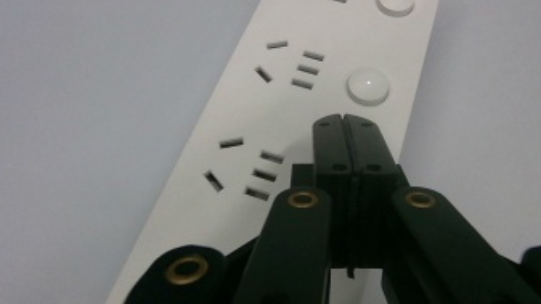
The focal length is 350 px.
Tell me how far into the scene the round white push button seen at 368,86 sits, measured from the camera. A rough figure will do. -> 12 cm
